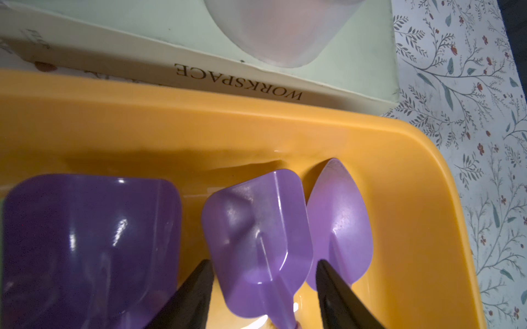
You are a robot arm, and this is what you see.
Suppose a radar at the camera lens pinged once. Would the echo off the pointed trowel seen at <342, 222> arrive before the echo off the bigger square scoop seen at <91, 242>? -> No.
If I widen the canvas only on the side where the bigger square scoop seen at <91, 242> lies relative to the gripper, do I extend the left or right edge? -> Left.
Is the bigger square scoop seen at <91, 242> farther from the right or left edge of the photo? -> Right.
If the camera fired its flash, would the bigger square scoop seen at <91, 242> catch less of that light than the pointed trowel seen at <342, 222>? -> No.
